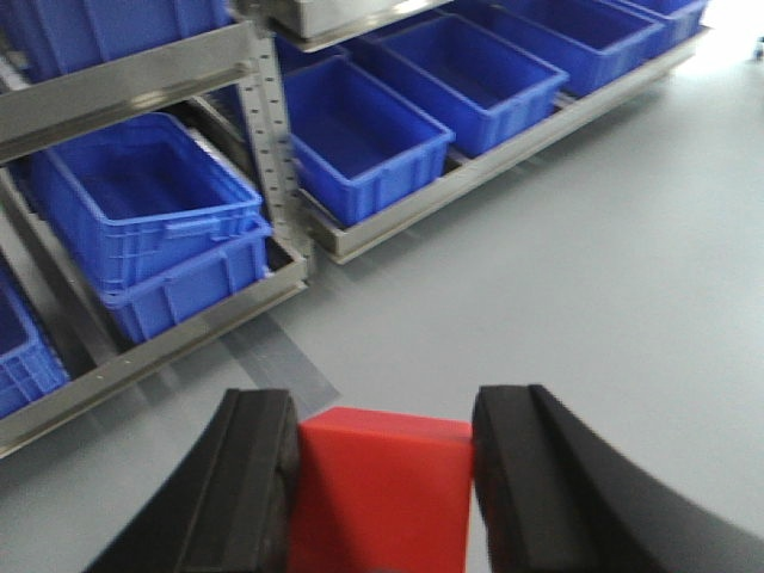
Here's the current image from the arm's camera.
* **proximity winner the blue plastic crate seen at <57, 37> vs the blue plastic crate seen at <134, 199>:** The blue plastic crate seen at <57, 37>
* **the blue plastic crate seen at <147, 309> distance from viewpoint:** 1.160 metres
